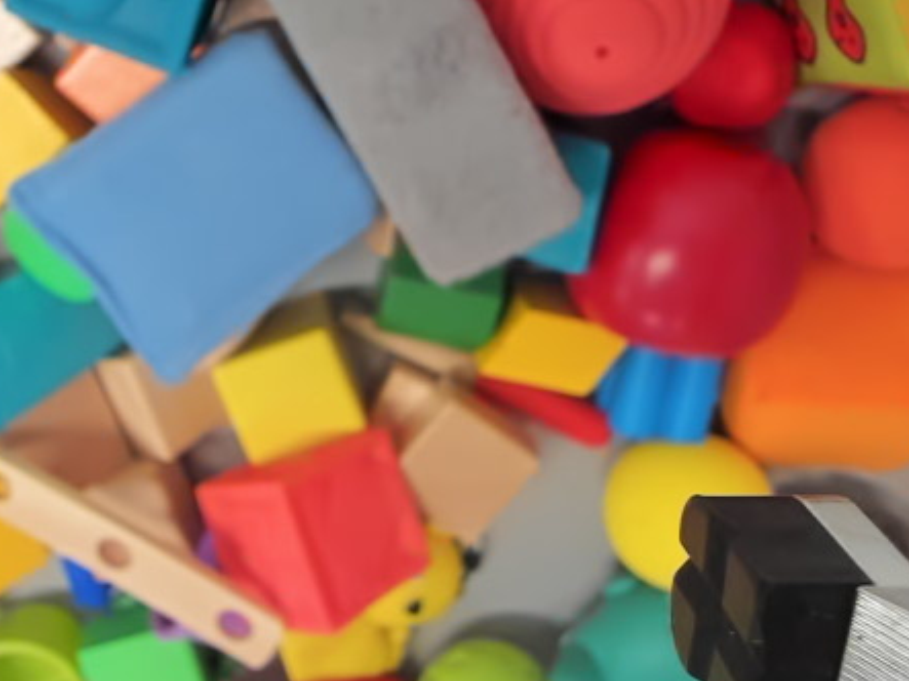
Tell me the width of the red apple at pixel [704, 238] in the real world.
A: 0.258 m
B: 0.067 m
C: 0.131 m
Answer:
B
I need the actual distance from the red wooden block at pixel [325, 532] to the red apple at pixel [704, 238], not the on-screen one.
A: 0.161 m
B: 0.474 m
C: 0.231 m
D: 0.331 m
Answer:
A
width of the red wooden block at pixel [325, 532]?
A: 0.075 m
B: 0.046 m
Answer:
A
